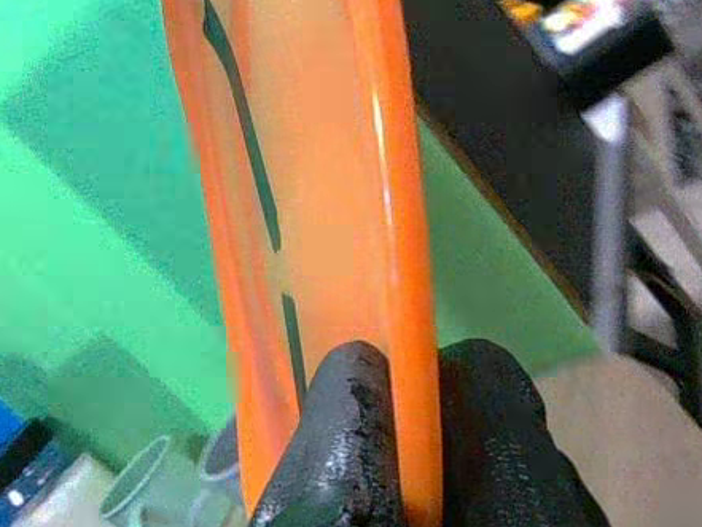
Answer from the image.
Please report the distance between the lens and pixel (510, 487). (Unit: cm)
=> Approximately 6.2 cm.
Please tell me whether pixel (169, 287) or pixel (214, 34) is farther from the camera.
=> Pixel (169, 287).
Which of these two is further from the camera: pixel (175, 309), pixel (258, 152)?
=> Pixel (175, 309).
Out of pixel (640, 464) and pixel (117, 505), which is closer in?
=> Pixel (640, 464).
